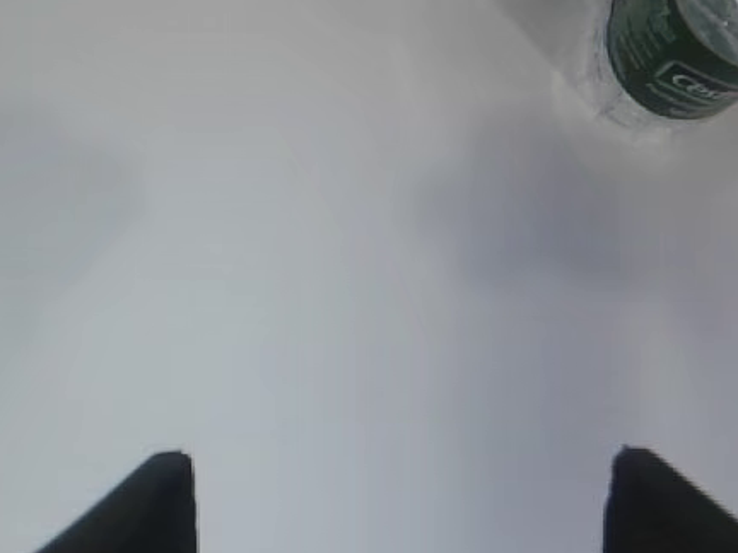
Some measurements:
1. Could you estimate how far the spot at pixel (603, 193) is from the camera in cm? Use a full sentence.
Measured from the camera, the spot at pixel (603, 193) is 33.8 centimeters away.
2. Could you estimate how far the spot at pixel (173, 147) is from the camera in cm? Use a full sentence.
Measured from the camera, the spot at pixel (173, 147) is 32.4 centimeters away.
3. Could you estimate how far the spot at pixel (576, 403) is from the camera in cm? Use a full sentence.
Measured from the camera, the spot at pixel (576, 403) is 32.9 centimeters away.
4. Could you estimate how far the spot at pixel (371, 53) is from the camera in cm? Use a full sentence.
Measured from the camera, the spot at pixel (371, 53) is 33.5 centimeters away.
5. Could you estimate how far the spot at pixel (320, 272) is from the camera in cm? Use a full sentence.
Measured from the camera, the spot at pixel (320, 272) is 32.4 centimeters away.
